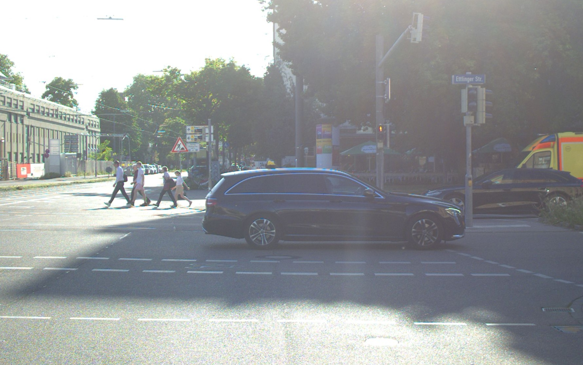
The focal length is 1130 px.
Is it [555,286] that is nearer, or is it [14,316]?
[14,316]

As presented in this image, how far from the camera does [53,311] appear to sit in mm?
11950

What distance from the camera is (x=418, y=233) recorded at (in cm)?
2043

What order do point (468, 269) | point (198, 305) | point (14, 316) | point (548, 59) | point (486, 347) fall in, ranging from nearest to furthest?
point (486, 347) < point (14, 316) < point (198, 305) < point (468, 269) < point (548, 59)

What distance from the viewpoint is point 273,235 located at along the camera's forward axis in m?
20.3

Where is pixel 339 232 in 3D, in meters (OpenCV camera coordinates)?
(0.87, 0.90, 20.42)

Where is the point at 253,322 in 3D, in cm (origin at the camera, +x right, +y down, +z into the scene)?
(-38, 140, 1133)

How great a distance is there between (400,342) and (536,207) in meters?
23.0

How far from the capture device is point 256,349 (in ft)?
32.1

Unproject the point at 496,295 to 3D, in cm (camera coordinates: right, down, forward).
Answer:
(257, 140, 1414)

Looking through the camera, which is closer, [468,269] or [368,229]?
[468,269]

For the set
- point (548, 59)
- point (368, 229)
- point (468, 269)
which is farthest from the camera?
point (548, 59)

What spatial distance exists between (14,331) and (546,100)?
38.7m

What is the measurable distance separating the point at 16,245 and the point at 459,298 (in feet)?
32.6

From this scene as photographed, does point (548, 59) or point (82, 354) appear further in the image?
point (548, 59)

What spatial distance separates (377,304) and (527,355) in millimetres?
3529

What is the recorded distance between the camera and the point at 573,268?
17.5m

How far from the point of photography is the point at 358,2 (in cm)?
4852

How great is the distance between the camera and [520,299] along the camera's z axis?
1375cm

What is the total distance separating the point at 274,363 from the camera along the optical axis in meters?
9.05

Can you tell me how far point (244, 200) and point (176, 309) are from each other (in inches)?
316

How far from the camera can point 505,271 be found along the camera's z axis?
56.0 feet

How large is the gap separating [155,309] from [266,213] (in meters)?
8.19
